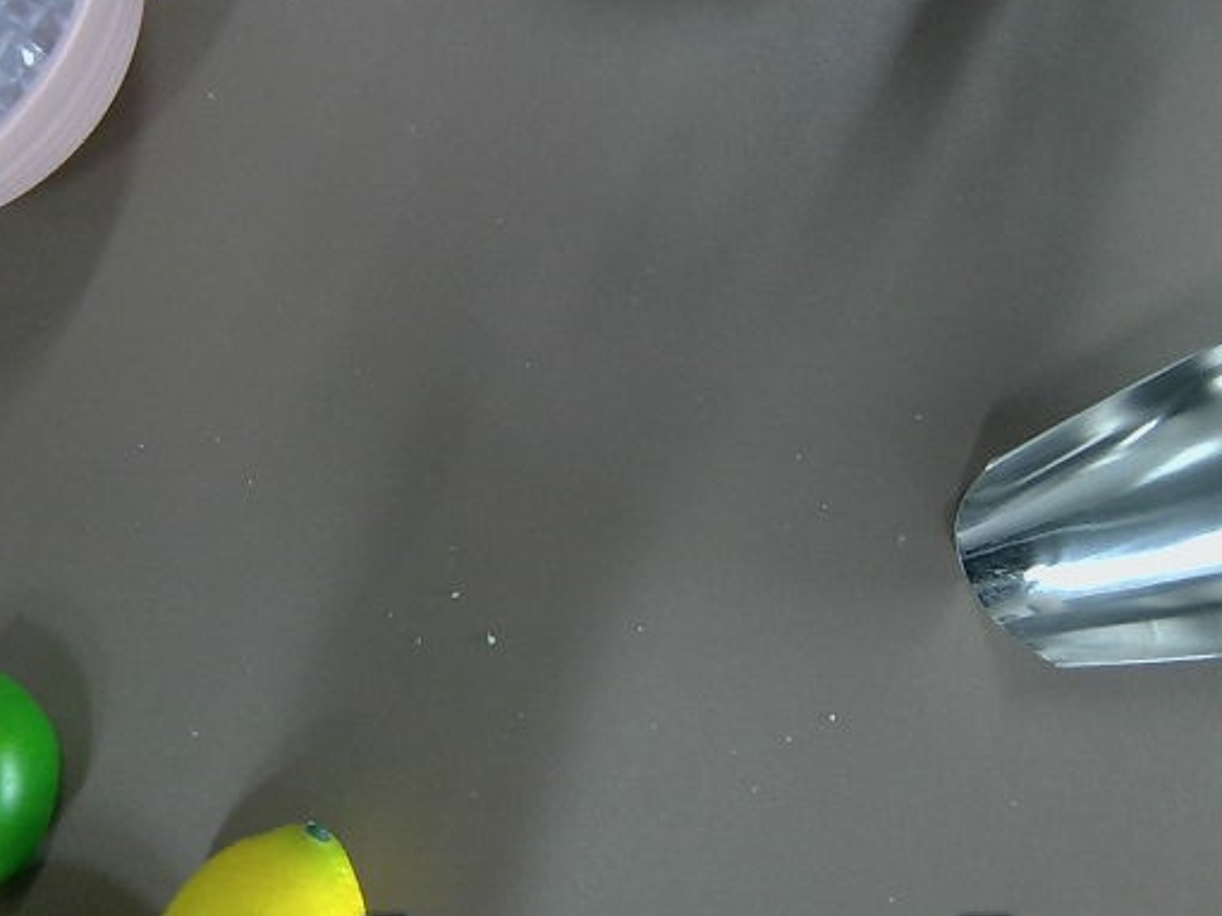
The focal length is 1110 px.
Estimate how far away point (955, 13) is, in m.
0.392
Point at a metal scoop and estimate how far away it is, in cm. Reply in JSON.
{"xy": [1170, 527], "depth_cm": 35.5}
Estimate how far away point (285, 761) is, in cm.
37.8
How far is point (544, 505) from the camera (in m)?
0.382
